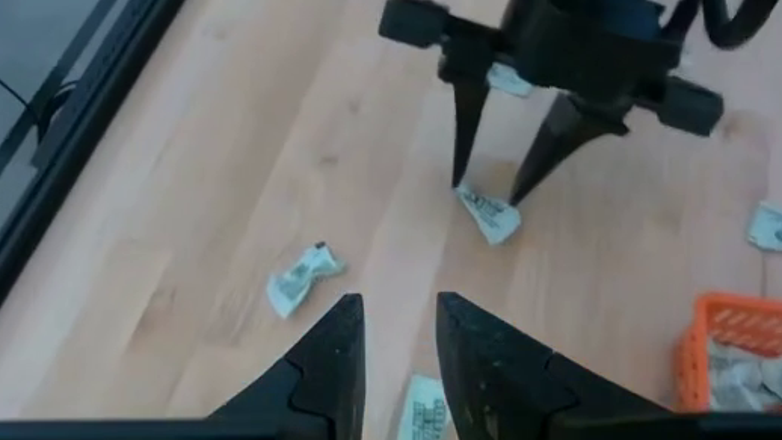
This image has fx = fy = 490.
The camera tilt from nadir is 24 deg.
